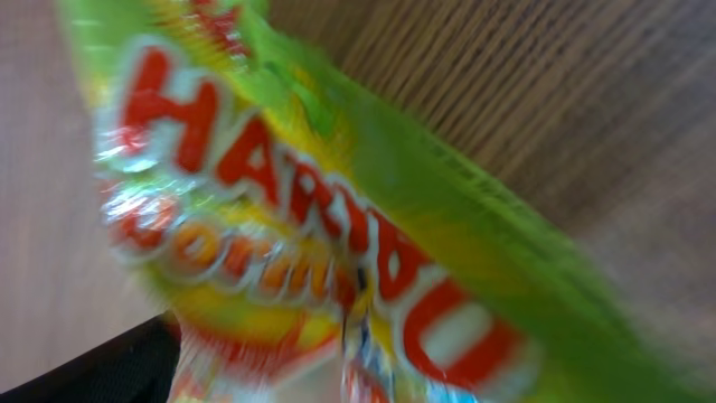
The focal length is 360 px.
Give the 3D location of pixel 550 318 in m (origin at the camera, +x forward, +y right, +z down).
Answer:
(0.107, 0.058, 0.035)

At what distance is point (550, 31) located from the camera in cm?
8.0

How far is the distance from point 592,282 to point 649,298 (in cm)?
1.6

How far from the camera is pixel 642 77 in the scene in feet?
0.259

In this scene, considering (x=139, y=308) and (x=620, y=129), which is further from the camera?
(x=139, y=308)

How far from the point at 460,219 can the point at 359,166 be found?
0.105 ft

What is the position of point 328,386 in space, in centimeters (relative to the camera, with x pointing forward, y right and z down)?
(14.1, -1.0, 7.3)

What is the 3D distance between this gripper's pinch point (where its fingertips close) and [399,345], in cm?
2.7

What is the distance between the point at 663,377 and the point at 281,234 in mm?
123

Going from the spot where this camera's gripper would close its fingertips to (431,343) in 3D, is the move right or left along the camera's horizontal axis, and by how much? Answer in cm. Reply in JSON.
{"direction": "right", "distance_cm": 2.4}

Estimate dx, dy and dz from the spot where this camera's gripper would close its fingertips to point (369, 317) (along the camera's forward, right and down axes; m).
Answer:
(0.021, 0.005, 0.002)

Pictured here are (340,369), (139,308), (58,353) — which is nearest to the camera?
(340,369)

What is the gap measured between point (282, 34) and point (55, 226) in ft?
0.442

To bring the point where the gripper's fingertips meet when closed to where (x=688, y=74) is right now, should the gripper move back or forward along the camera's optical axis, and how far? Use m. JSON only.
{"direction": "back", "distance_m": 0.018}

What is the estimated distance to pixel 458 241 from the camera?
104mm

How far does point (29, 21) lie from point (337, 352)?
147mm

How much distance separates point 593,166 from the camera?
8.9cm

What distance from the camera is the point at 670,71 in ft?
0.254

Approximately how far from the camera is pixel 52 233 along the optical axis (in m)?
0.155

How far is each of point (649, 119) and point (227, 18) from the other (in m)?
0.106

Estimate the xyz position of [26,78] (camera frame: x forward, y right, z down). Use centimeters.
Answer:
(12.4, -11.3, -4.2)

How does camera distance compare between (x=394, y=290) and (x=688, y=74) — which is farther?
(x=394, y=290)

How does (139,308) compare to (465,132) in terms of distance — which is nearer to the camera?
(465,132)

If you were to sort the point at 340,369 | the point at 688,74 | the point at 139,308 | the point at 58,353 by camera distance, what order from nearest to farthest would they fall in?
the point at 688,74 < the point at 340,369 < the point at 139,308 < the point at 58,353

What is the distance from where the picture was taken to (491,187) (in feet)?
0.317

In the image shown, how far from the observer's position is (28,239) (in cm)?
16.1

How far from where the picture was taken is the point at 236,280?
0.123 meters
